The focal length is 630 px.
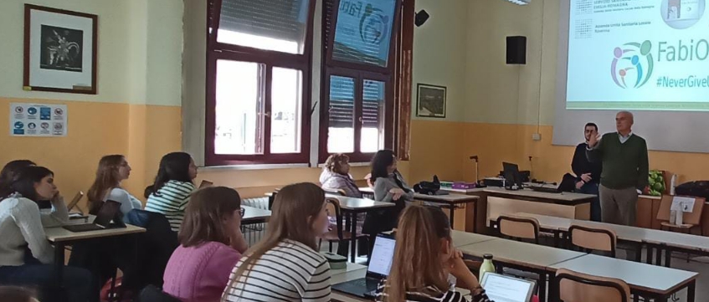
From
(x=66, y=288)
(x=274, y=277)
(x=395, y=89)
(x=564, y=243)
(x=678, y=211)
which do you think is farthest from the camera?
(x=395, y=89)

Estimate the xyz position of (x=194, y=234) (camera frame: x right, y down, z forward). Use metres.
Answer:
(-0.66, 0.35, 2.72)

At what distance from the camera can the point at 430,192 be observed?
705 cm

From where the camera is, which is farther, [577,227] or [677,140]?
[677,140]

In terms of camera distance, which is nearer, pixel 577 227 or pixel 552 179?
pixel 577 227

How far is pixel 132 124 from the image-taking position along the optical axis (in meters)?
5.86

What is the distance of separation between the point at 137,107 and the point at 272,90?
5.04ft

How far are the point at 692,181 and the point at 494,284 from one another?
19.3 ft

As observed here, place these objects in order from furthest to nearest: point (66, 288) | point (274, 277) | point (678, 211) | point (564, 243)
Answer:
point (678, 211)
point (564, 243)
point (66, 288)
point (274, 277)

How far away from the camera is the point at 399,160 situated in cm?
843

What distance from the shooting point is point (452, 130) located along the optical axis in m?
9.45

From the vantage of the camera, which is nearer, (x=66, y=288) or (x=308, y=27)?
(x=66, y=288)

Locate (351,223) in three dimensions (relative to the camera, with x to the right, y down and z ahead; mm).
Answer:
(-21, 681, 5957)

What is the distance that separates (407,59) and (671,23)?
3.38 metres

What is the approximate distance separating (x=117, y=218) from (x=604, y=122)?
241 inches

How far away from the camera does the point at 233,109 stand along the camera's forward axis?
6650mm

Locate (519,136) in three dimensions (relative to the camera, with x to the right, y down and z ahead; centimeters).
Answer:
(243, -21, 904)

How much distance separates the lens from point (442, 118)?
924cm

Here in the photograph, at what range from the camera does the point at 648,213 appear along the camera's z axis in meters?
7.30

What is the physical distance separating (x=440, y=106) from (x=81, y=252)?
569cm

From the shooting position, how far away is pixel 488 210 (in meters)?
7.55

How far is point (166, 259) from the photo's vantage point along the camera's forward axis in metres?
4.33

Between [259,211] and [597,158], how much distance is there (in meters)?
3.24
